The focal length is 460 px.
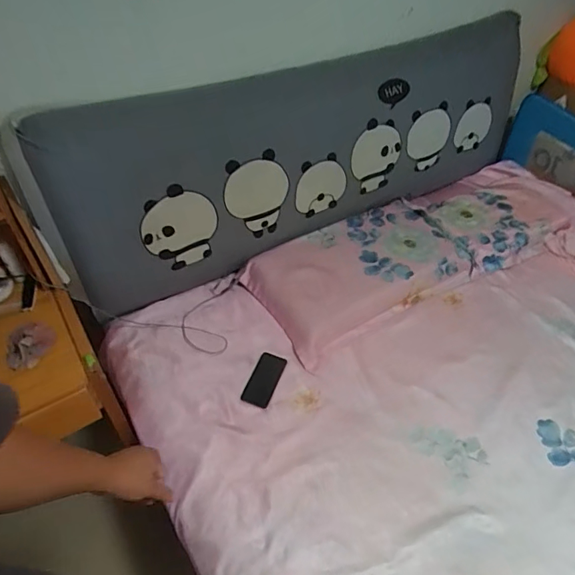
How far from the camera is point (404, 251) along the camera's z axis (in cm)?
150.4

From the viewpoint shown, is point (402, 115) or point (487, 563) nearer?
point (487, 563)

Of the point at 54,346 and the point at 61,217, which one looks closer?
the point at 54,346

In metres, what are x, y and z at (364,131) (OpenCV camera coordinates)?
(0.252, -0.508, 1.484)

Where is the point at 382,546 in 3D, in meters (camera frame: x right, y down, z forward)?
(0.202, 0.551, 0.963)

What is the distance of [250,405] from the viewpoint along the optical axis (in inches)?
47.89

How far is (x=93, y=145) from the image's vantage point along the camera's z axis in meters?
1.07

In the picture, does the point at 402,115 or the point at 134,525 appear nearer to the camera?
the point at 134,525

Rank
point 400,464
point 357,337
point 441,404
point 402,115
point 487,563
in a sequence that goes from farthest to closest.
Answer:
point 402,115
point 357,337
point 441,404
point 400,464
point 487,563

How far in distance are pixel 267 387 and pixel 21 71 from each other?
0.90m

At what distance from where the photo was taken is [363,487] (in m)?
1.05

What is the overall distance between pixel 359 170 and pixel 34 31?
1053 mm

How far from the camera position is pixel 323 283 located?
1439mm

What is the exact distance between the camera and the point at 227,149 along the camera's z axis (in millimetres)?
1251

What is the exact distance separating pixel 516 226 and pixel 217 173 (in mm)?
1103

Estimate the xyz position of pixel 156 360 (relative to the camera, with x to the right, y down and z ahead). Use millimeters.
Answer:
(-373, 208, 1310)

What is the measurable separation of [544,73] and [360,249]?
1.39 m

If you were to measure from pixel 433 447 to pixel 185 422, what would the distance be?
0.63m

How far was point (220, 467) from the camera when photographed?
108.5cm

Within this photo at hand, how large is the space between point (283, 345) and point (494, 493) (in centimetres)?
64.4

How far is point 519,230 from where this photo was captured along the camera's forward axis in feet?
5.40

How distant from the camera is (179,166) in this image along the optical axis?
3.904 feet

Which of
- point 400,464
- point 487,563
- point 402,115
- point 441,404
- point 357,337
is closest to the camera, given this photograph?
point 487,563
